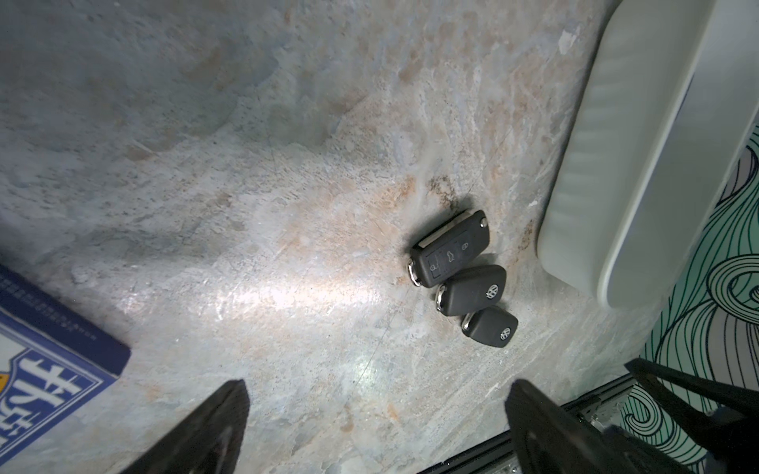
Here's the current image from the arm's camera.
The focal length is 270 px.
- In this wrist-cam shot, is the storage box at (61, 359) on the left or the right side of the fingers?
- Left
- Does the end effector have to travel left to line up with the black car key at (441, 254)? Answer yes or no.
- No
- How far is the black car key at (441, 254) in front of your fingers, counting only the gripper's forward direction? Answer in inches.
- 3.6in
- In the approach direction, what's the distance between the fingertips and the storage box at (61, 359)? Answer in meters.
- 0.008m
